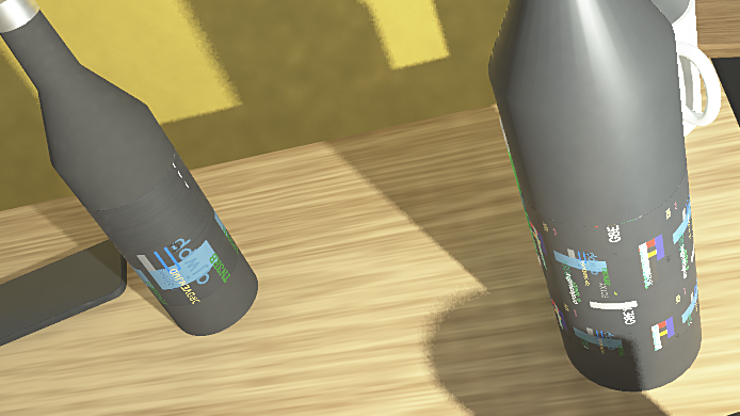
Input: Find the distance between the bottle @ <599, 156> and the phone @ <43, 298>.
A) 112 cm
B) 56 cm
Output: B
Input: Quick sanity check: the phone @ <43, 298> more than 50 cm out from the camera?
A) No
B) Yes
Output: B
Input: Does the point at <27, 314> sit beyond the 96 cm mark from the camera?
A) No
B) Yes
Output: A
Input: please estimate depth for the bottle @ <599, 156>
A) 38 cm
B) 22 cm
Output: A
Input: Is the point at <712, 112> more distant from the camera than 47 cm?
A) Yes
B) No
Output: A
Input: What distance separates the point at <471, 53> from the camera?
A) 56 cm
B) 107 cm
C) 203 cm
Output: B
Input: Which is at a greater distance from the camera, the point at <183, 30> or the point at <695, 334>?
A) the point at <695, 334>
B) the point at <183, 30>
Output: B
